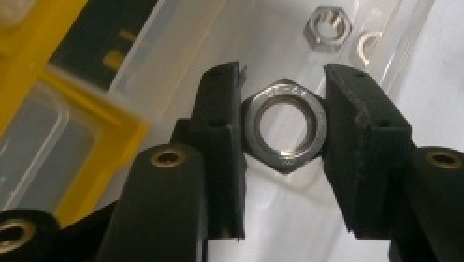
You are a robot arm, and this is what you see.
**Question:** Could a parallel gripper set to 0.99 centimetres close around the small steel hex nut @ [328, 29]?
**Answer:** No.

